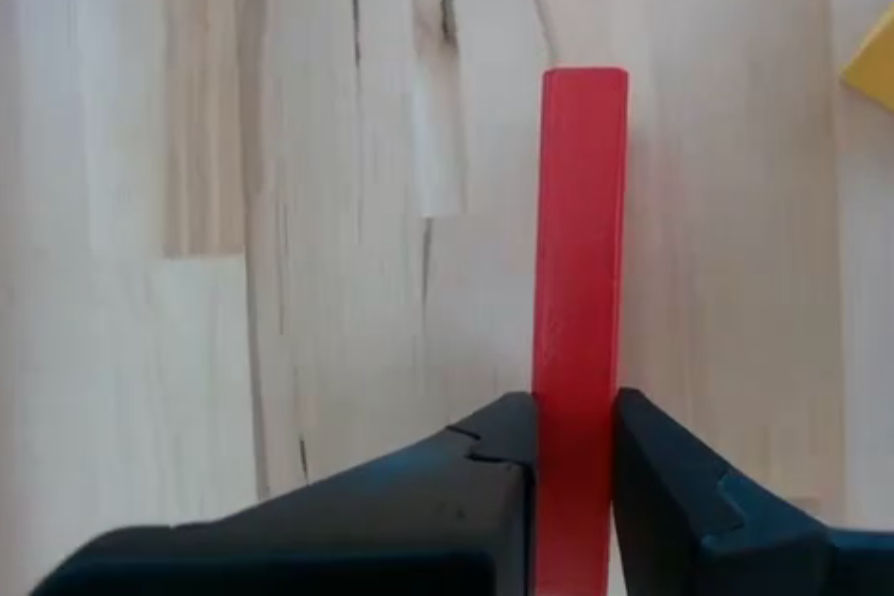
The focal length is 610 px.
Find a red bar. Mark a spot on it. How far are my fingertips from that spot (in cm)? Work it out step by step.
Where the fingertips would meet: at (565, 425), depth ≈ 11.0 cm
Red bar: at (584, 120), depth ≈ 10.0 cm
Forward = object depth - fingertip depth = 10.0 - 11.0 = -1.0 cm
Right of the fingertips ≈ 0.2 cm
Down from the fingertips ≈ -5.2 cm
Straight-line distance = √(forward² + right² + down²) = √((-1.0)² + 0.2² + (-5.2)²) = 5.3 cm
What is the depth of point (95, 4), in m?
0.149
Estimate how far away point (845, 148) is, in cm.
11.9
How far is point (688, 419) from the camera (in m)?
0.125
